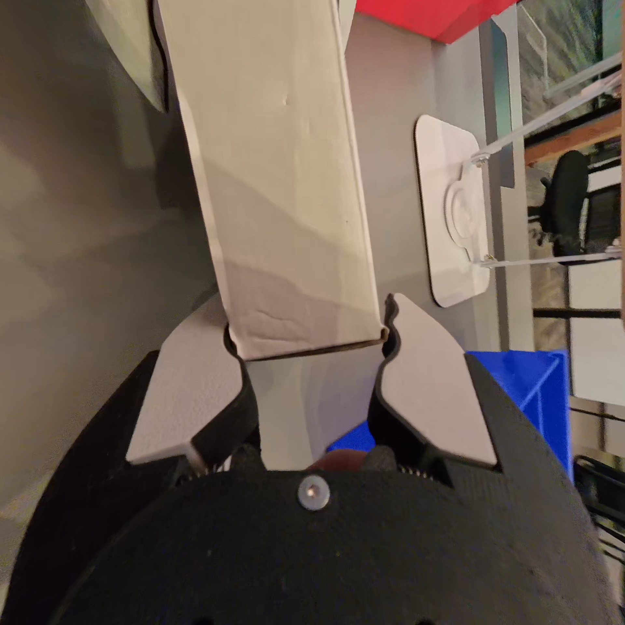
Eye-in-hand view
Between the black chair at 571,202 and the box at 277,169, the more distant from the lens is the black chair.
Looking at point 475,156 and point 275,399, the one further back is point 475,156.
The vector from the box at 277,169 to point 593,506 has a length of 107 inches.
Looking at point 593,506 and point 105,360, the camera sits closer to point 105,360.
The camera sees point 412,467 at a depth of 3 inches.
